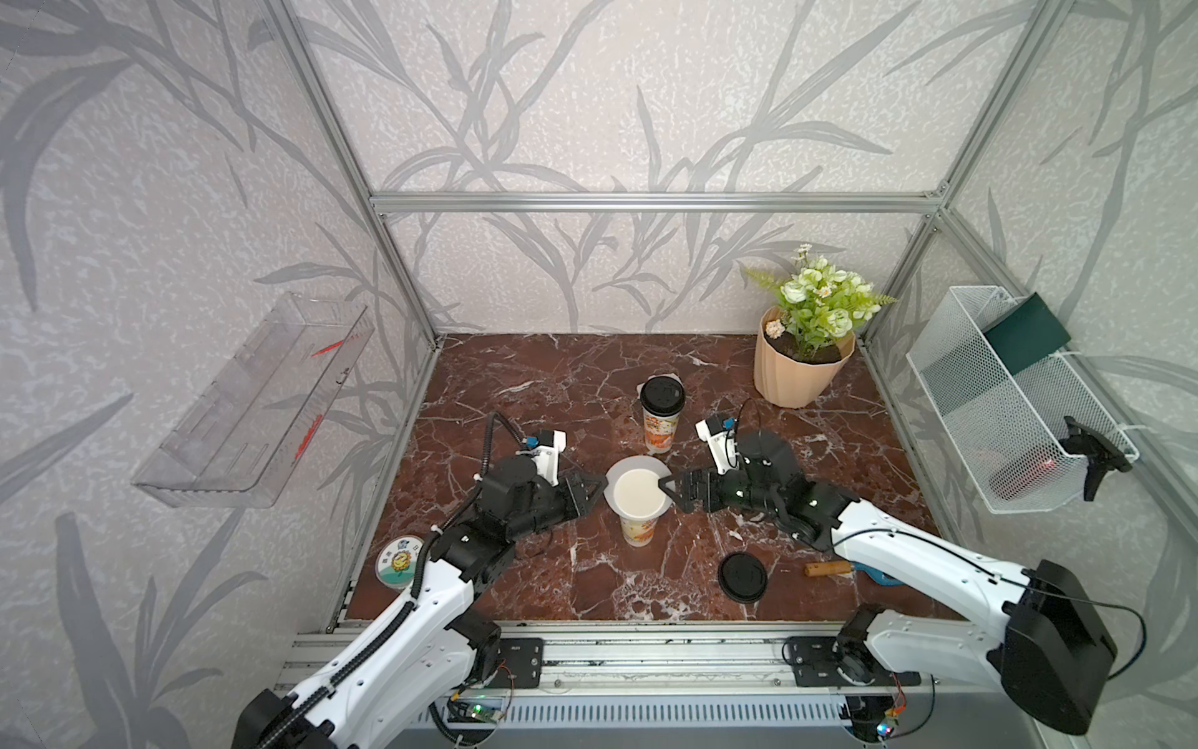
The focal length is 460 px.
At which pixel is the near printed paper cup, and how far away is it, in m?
(661, 430), 0.920 m
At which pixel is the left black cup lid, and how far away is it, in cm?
(660, 396), 88.1 cm
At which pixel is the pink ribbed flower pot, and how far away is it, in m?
(784, 377), 0.981 m
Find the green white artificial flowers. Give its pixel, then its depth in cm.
(820, 303), 85.3 cm
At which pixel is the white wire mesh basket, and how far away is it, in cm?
(1022, 419), 64.5 cm
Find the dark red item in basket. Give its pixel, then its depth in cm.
(1034, 468), 62.8 cm
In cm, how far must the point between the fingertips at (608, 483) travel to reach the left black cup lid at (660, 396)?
20.4
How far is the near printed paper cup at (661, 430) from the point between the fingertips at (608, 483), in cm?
19.4
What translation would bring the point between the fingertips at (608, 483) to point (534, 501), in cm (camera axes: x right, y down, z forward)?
-10.1, 0.1, -10.6
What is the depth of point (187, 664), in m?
0.595
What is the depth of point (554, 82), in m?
0.812
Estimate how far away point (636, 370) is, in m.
1.162
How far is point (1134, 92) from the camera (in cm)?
62.0
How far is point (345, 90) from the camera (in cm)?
81.1
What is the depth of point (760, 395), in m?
1.101
